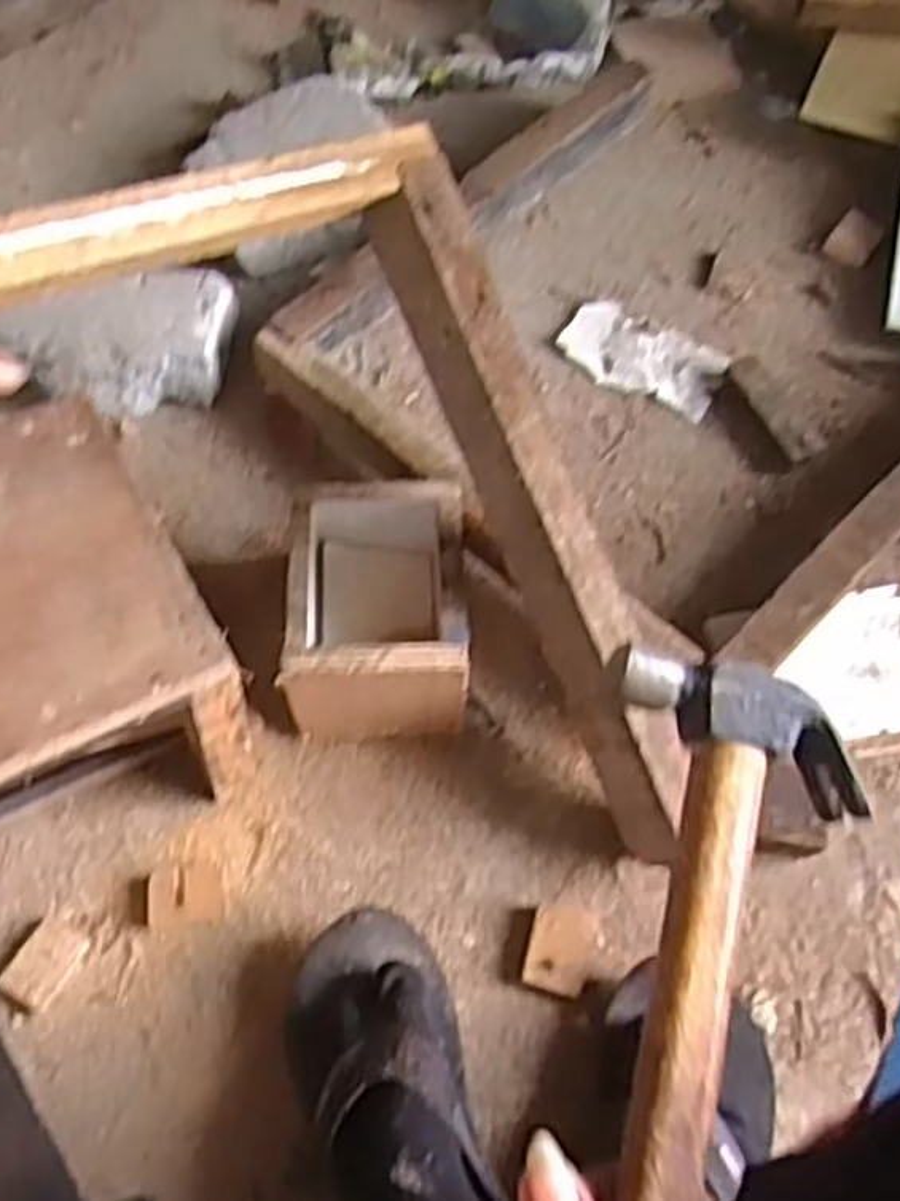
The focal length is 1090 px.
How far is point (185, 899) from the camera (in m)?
0.755
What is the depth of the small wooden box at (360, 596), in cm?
80.9
